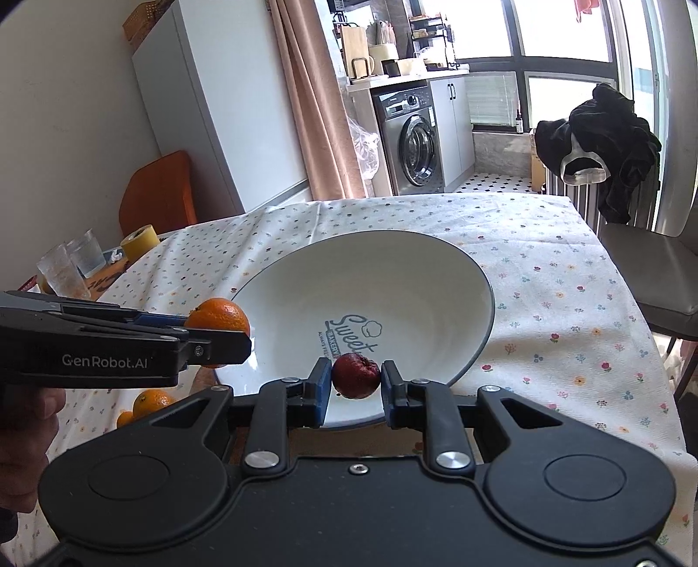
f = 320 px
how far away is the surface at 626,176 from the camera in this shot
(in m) About 0.681 m.
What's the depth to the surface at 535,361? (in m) It's about 0.193 m away.
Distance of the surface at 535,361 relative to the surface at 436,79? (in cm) Straight line: 219.6 cm.
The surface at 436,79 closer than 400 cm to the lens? Yes
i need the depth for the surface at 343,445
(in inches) The camera is 7.0 in from the surface at 343,445.
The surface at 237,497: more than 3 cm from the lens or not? Yes
